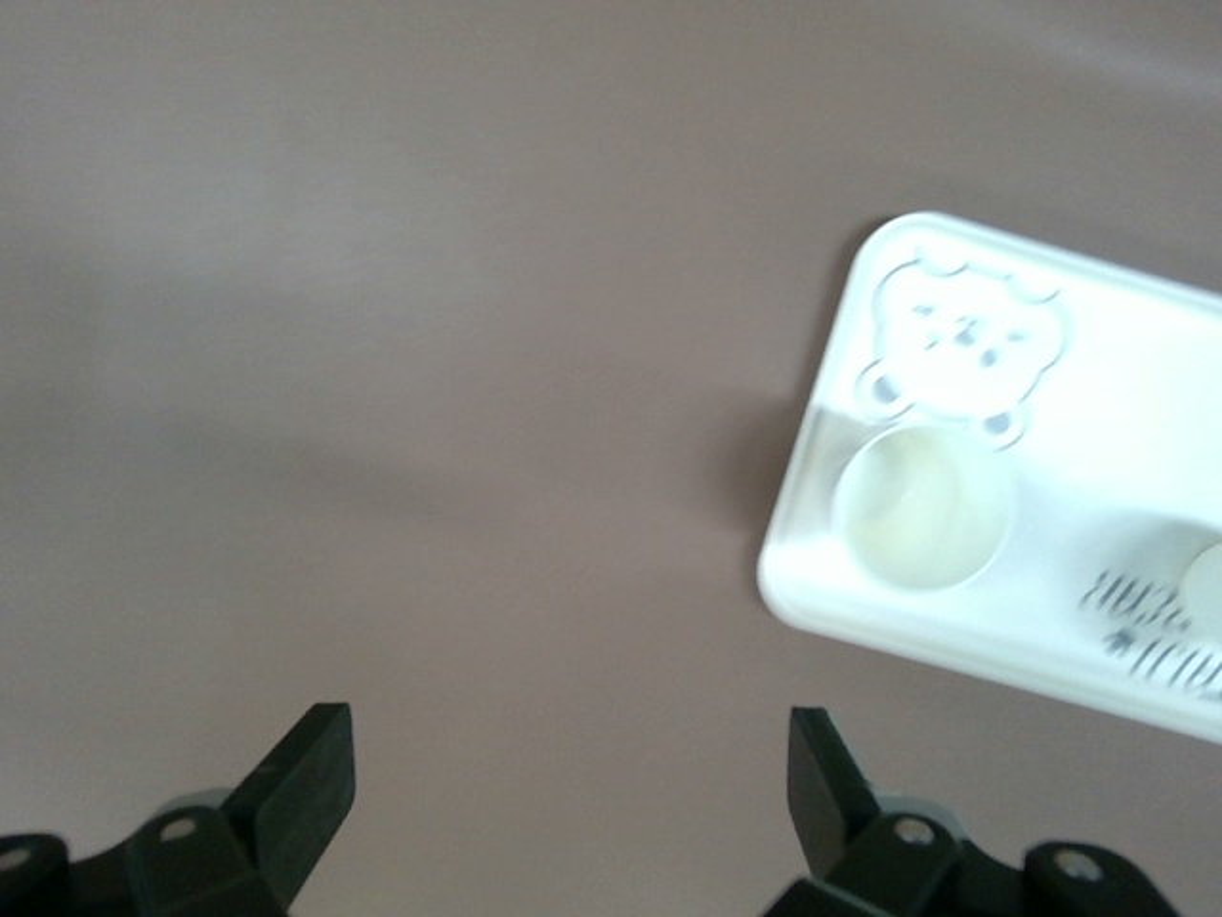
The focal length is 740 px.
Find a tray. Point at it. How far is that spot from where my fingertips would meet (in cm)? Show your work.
Where the fingertips would meet: pixel (570, 746), depth ≈ 16.4 cm
Tray: pixel (1089, 402), depth ≈ 38.4 cm
Ahead = object depth - fingertip depth = 38.4 - 16.4 = 22.0 cm
Right of the fingertips ≈ 25.7 cm
Down from the fingertips ≈ -9.6 cm
Total distance = √(ahead² + right² + down²) = √(22.0² + 25.7² + (-9.6)²) = 35.2 cm
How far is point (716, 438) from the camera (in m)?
0.393
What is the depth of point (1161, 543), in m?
0.395
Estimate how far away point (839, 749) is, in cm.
13.1
